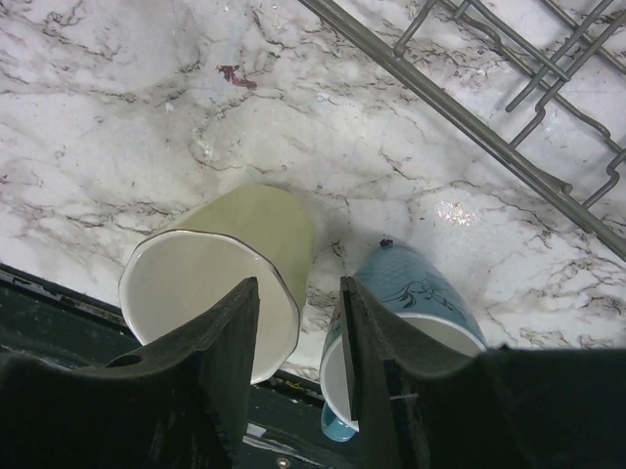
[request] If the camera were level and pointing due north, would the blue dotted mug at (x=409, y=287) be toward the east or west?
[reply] east
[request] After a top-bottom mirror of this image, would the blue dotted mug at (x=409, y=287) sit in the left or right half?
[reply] right
